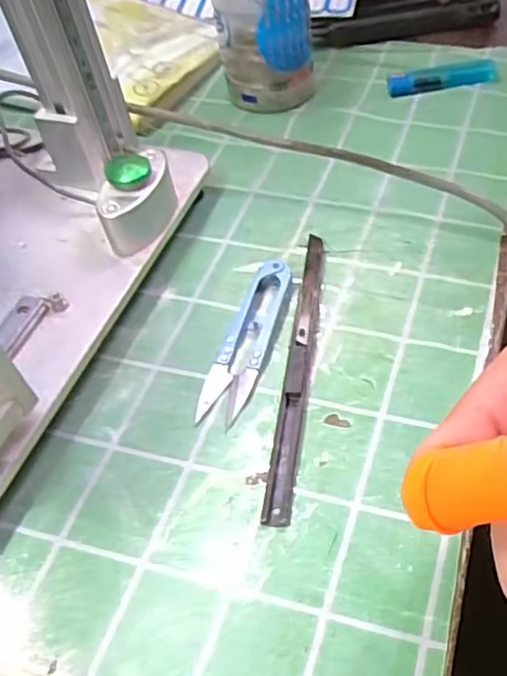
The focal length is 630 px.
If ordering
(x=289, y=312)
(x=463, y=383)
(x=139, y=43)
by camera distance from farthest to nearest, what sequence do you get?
1. (x=139, y=43)
2. (x=289, y=312)
3. (x=463, y=383)

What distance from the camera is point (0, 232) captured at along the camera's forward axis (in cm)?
37.4

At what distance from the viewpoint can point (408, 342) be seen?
30.8 centimetres

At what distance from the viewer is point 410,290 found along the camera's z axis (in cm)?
33.4

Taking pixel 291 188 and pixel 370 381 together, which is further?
pixel 291 188

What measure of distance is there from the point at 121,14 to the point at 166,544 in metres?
0.442

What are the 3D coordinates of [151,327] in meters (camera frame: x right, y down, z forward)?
(-0.052, -0.004, 0.340)

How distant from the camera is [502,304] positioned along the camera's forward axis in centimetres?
32.1

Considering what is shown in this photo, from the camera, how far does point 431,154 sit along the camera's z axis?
412mm

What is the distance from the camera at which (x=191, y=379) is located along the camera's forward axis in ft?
1.022

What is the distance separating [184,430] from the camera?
0.292 meters

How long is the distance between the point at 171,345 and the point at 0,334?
0.078 meters

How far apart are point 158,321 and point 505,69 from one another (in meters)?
0.322

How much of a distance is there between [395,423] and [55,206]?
0.759 feet

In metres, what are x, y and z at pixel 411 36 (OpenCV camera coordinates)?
(0.125, -0.231, 0.511)

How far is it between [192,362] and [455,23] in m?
0.369

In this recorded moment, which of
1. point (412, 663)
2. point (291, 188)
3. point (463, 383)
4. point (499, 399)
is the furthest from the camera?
point (291, 188)

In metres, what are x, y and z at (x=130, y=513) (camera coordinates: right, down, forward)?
(-0.052, 0.076, 0.268)

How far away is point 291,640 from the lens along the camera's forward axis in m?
0.220

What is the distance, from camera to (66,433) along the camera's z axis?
30.2cm

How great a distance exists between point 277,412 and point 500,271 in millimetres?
151

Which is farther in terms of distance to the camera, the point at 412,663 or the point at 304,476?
the point at 304,476

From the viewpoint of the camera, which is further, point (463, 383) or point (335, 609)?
point (463, 383)
